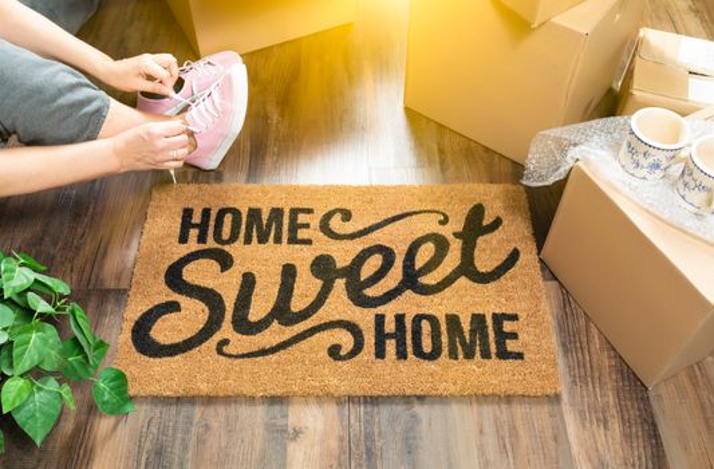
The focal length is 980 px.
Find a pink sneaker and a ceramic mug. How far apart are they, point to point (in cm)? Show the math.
Pink sneaker: at (219, 118), depth ≈ 186.9 cm
Ceramic mug: at (653, 142), depth ≈ 153.2 cm
Gap across the image ≈ 72.9 cm
Depth gap = 186.9 − 153.2 = 33.7 cm
Distance = √(gap across the image² + depth gap²) = √(72.9² + 33.7²) = 80.3 cm
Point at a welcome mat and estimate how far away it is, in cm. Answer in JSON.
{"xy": [338, 294], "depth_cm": 174.0}
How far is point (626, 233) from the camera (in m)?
1.568
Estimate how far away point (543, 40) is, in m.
1.716
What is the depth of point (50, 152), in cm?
167.0
